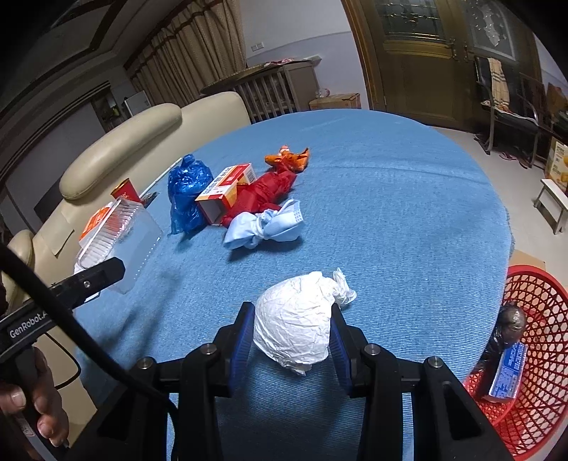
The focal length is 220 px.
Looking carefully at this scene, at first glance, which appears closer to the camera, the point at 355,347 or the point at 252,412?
the point at 355,347

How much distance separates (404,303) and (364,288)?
35 millimetres

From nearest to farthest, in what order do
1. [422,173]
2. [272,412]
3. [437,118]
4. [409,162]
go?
[272,412] → [422,173] → [409,162] → [437,118]

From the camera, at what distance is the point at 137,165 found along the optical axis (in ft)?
1.865

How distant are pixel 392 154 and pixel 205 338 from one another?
1.161 feet

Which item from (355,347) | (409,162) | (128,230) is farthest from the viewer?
(409,162)

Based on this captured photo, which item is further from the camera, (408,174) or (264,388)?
(408,174)

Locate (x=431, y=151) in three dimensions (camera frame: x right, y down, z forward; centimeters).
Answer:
(23.8, -16.3, 27.6)

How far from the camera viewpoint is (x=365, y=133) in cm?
37.5

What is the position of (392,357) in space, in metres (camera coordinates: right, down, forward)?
(0.039, 0.040, 0.067)

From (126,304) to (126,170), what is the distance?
548 mm

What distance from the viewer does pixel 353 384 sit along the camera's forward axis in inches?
2.39

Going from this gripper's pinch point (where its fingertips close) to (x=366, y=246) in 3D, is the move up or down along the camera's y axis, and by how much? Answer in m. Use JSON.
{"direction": "up", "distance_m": 0.039}

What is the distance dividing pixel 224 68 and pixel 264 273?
329.5 cm

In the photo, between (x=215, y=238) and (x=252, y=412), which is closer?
(x=252, y=412)

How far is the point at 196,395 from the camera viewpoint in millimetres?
50

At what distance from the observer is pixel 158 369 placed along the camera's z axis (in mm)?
63

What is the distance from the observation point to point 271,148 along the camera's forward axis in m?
0.440

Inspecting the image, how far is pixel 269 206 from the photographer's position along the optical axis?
0.242 m

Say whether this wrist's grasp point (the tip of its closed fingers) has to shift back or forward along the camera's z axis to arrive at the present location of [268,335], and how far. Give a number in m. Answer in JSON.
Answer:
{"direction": "back", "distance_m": 0.028}

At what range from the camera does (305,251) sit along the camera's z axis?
0.686 ft

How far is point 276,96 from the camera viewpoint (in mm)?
1735

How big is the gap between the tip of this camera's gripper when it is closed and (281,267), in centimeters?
7.8

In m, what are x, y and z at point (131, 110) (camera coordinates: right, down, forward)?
(-2.882, -2.579, 2.634)

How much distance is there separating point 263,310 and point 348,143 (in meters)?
0.363

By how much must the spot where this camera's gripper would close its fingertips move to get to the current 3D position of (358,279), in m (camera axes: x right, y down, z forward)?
(0.057, -0.011, 0.042)

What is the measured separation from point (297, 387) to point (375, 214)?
18.0cm
